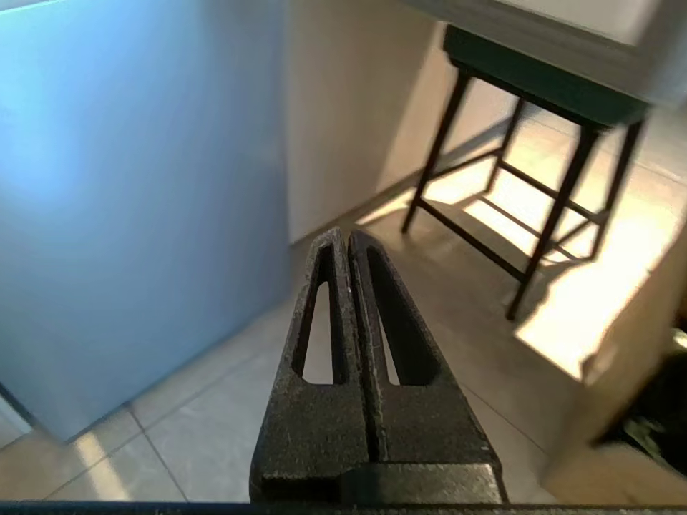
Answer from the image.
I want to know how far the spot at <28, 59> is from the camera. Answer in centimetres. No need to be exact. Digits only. 49
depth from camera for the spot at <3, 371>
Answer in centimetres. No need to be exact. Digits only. 68
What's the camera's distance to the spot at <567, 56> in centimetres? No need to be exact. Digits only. 36
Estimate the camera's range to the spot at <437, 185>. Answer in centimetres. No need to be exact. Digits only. 156
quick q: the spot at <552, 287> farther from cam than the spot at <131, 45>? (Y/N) Y
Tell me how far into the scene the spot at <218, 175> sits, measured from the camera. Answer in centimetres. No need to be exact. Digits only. 79
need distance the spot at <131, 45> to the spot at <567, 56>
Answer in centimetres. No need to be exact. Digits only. 50
